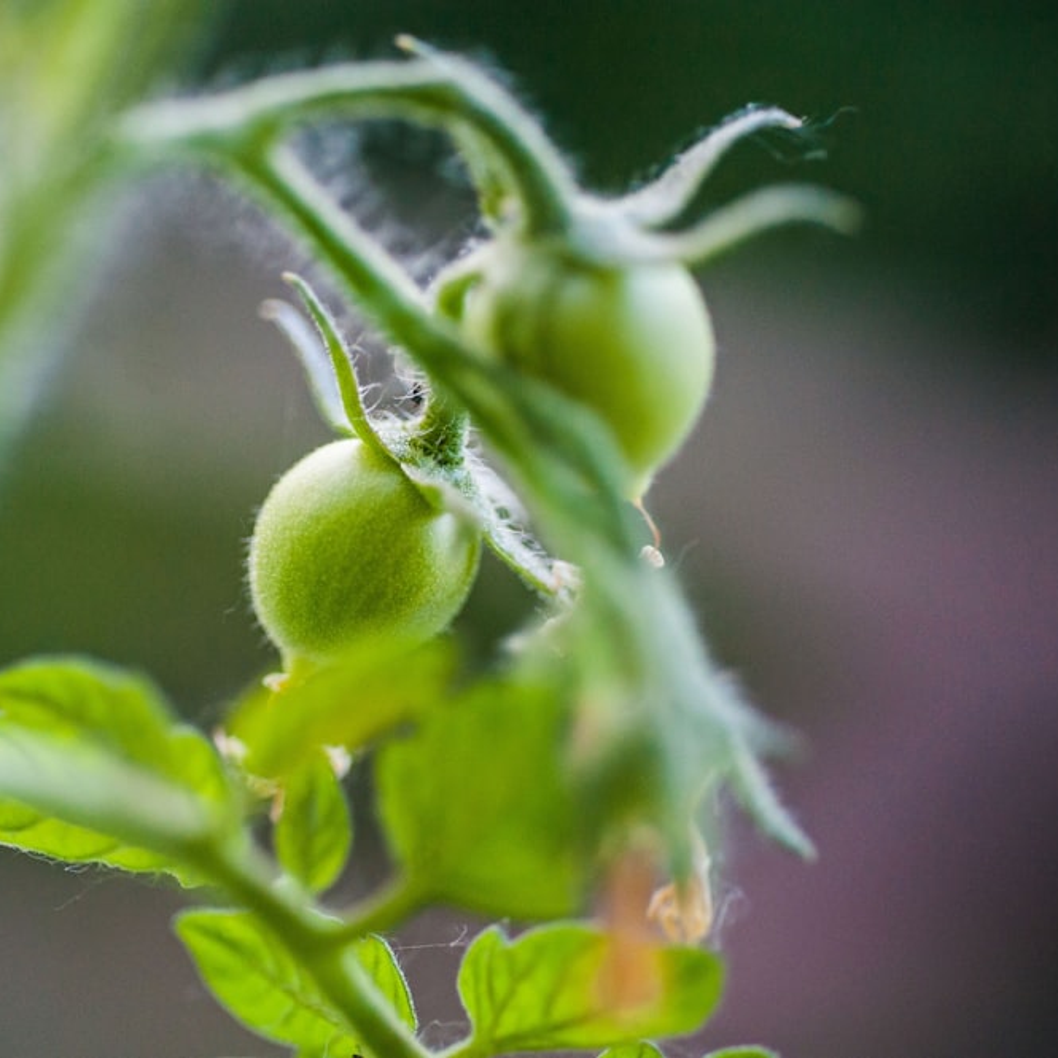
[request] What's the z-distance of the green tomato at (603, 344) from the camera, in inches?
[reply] 6.1 in.
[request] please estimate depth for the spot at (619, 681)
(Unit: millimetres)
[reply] 144 mm.
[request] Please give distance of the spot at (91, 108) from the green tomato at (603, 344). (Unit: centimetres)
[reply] 3.6 cm.
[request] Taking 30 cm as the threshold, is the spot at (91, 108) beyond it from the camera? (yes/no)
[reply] No.
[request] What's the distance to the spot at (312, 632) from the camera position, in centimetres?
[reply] 20.3 cm.
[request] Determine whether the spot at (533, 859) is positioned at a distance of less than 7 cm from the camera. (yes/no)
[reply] No.
